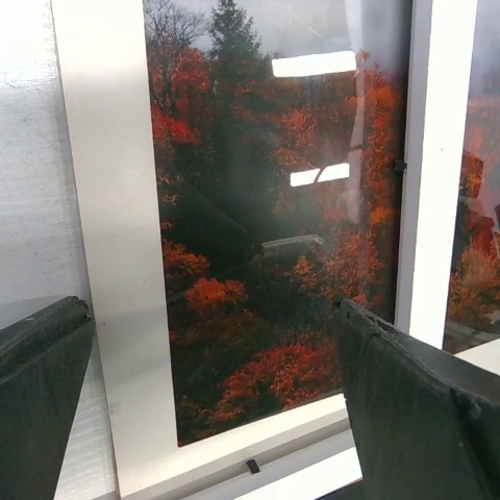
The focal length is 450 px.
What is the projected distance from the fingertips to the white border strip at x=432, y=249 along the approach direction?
The white border strip at x=432, y=249: 4.9 cm.
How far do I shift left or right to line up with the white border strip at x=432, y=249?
Looks like 9.8 cm right.
